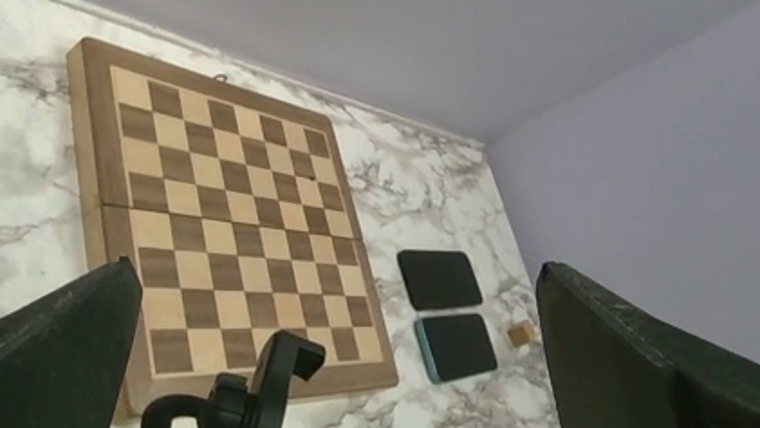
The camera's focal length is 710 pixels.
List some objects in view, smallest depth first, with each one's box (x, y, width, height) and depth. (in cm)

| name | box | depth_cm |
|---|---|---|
| wooden chessboard | [69, 38, 328, 376] | 58.3 |
| small wooden block | [507, 320, 31, 27] | 91.5 |

